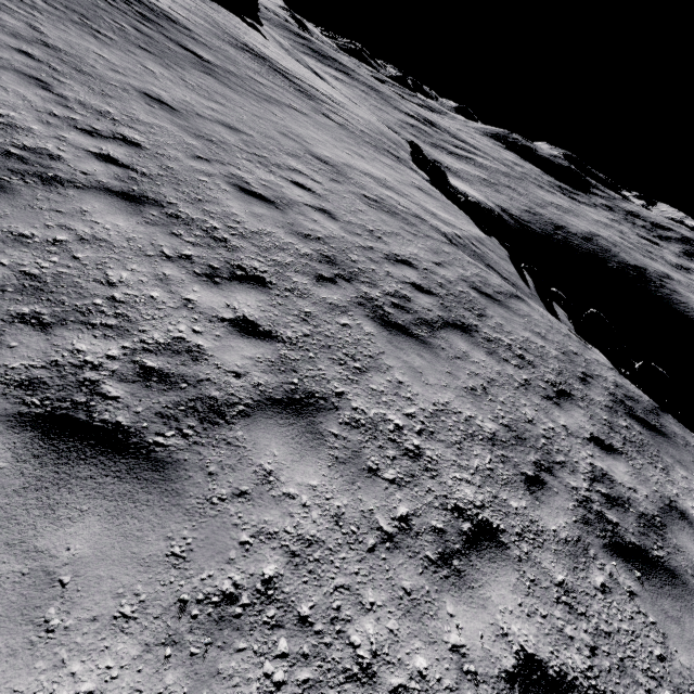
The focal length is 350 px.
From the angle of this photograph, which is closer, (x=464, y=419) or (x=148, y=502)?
(x=148, y=502)

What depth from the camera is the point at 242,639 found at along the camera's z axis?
6.96 ft

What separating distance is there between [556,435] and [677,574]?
1.94m

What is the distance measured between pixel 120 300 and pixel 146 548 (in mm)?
2478

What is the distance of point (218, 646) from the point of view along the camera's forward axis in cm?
205

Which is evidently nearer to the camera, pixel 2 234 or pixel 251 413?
pixel 251 413

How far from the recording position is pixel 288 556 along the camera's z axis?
2.55 meters

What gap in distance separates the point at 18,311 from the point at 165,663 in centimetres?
300

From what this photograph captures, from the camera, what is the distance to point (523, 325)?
8086 mm

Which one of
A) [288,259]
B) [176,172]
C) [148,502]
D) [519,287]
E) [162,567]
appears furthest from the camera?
[519,287]

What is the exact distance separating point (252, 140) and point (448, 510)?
33.4 feet

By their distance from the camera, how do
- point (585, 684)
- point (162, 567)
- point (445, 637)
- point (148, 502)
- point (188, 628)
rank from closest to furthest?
1. point (188, 628)
2. point (162, 567)
3. point (148, 502)
4. point (445, 637)
5. point (585, 684)

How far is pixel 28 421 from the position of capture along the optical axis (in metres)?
2.48

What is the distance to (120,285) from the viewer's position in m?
3.76

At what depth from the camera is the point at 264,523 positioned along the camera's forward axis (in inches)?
104

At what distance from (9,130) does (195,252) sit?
10.9ft

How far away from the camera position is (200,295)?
13.7 ft

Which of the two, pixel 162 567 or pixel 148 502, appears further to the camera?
pixel 148 502

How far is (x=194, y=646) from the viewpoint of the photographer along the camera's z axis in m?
2.01

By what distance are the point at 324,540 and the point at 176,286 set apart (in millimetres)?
3207

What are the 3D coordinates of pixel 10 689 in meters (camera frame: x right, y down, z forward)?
(-1.60, 1.63, 1.65)

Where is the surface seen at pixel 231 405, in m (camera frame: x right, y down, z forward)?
(-1.09, 0.55, 3.27)

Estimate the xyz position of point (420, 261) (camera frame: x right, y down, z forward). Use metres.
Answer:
(1.74, -2.03, 8.26)
